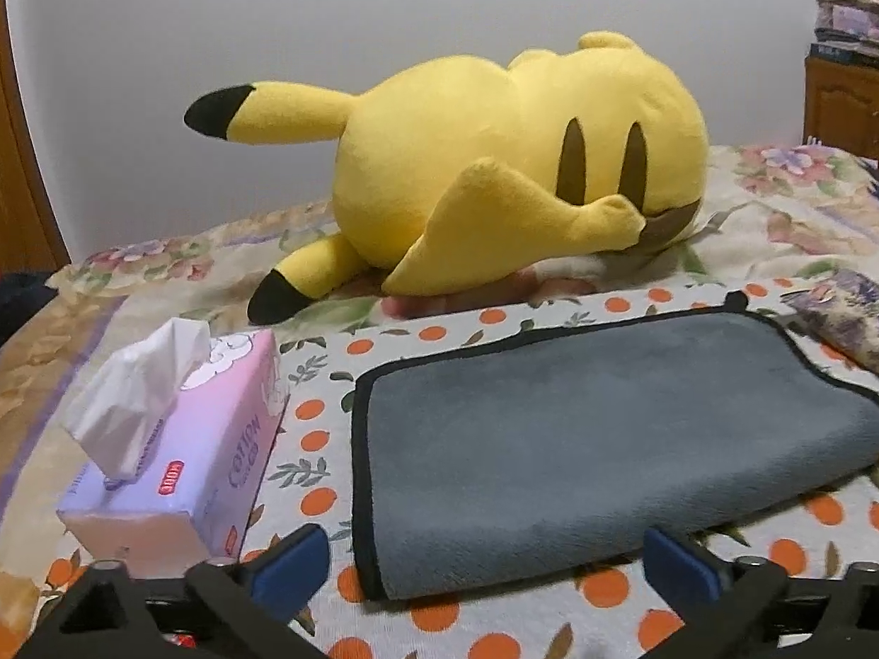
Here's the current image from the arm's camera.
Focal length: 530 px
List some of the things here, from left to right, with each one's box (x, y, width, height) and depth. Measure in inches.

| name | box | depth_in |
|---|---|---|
| pink tissue box | [57, 329, 230, 249] | 7.9 |
| yellow Pikachu plush toy | [185, 32, 523, 292] | 16.0 |

